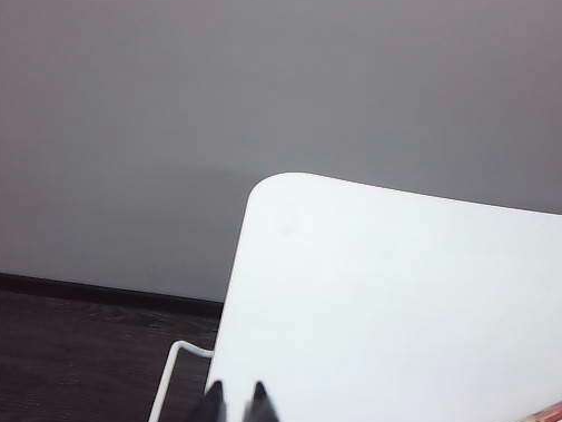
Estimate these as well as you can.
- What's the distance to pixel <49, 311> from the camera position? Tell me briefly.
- The image puts pixel <49, 311> at a depth of 121.6 centimeters.
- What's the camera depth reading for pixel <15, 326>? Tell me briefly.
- Measured from the camera, pixel <15, 326> is 118.1 centimeters away.
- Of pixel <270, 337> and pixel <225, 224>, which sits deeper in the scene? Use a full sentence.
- Looking at pixel <270, 337> and pixel <225, 224>, the one further back is pixel <225, 224>.
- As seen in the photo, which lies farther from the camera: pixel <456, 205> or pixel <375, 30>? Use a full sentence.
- Between pixel <456, 205> and pixel <375, 30>, the one lying at greater depth is pixel <375, 30>.
